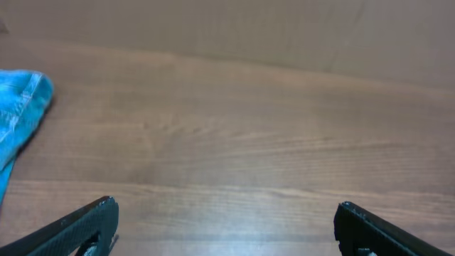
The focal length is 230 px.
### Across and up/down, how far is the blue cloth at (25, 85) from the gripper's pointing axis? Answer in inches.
Left: 12.6 inches / down: 1.0 inches.

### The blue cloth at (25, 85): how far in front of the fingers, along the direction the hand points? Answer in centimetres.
28.2 centimetres.

